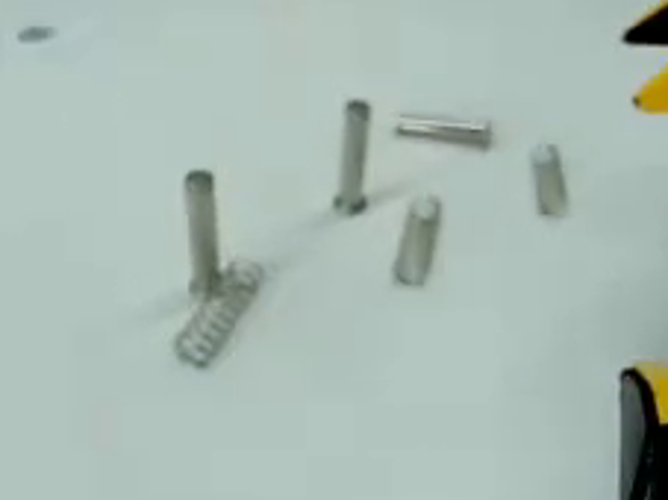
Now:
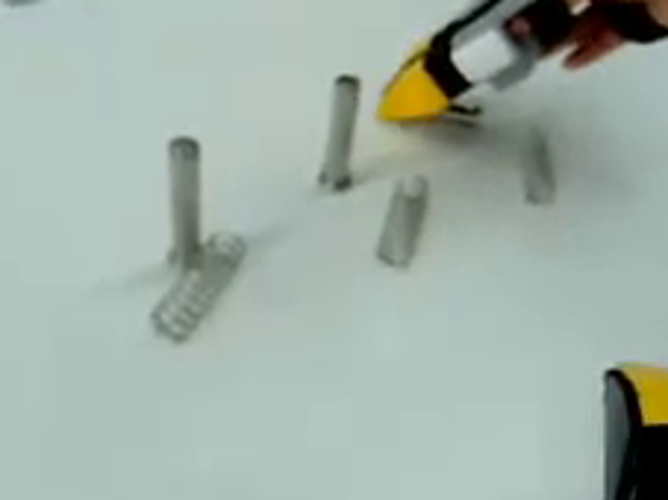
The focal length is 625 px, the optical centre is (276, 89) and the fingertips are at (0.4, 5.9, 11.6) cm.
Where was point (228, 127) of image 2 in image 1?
[240, 156]
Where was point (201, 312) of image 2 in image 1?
[222, 337]
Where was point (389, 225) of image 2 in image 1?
[405, 244]
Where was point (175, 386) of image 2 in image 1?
[196, 411]
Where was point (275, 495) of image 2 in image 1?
out of view
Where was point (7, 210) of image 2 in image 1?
[27, 245]
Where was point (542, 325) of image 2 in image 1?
[557, 336]
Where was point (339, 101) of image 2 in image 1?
[351, 126]
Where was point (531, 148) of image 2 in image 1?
[543, 163]
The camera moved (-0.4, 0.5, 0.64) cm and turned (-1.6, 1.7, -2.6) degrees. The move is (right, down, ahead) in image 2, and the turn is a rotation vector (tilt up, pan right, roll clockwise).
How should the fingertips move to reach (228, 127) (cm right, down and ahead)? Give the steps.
Match in image 1: (240, 156)
Lens distortion: small
Corrected for the turn = (240, 156) rotated by (1.6, -1.7, 2.6) degrees = (219, 136)
Shift in x = 219 - 228 = -9 px, too small to triangulate
Depth by eye ~ 34.9 cm
Right of the camera = (x - centre x) * depth / focal length = (228 - 276) * 34.9 / 625 = -2.7 cm
Down from the camera = (y - centre y) * depth / focal length = (127 - 89) * 34.9 / 625 = 2.1 cm
From the fingertips = (right, down, depth) - fingertips = (-2.7, 2.1, 34.9) - (0.4, 5.9, 11.6) = (-3.1, -3.8, 23.3) cm
If I closed now, would that point be between the fingertips? no
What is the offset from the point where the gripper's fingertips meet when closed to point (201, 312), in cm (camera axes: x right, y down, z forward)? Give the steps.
Match in image 1: (222, 337)
Lens distortion: too large to triangulate
Depth by eye ~ 22.5 cm
Right of the camera ~ -2.8 cm
Down from the camera ~ 8.4 cm
From the fingertips = (right, down, depth) - fingertips = (-2.8, 8.4, 22.5) - (0.4, 5.9, 11.6) = (-3.2, 2.5, 10.9) cm
If I closed now, would that point be between the fingertips? no
